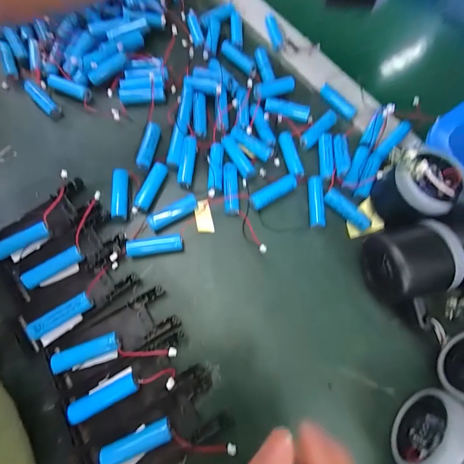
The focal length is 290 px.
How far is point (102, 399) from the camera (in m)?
0.213
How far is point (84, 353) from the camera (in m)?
0.226
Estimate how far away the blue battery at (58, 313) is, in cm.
24.0
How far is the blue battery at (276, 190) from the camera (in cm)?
28.7
